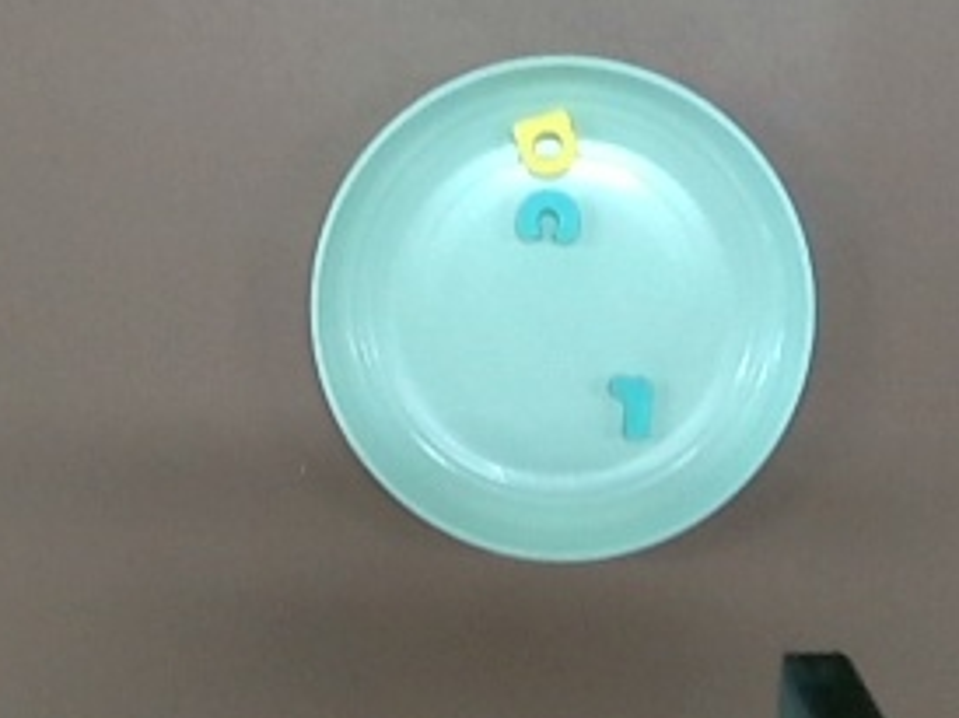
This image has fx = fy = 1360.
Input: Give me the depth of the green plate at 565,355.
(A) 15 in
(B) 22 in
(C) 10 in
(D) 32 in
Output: B
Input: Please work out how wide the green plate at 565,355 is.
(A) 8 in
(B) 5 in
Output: A
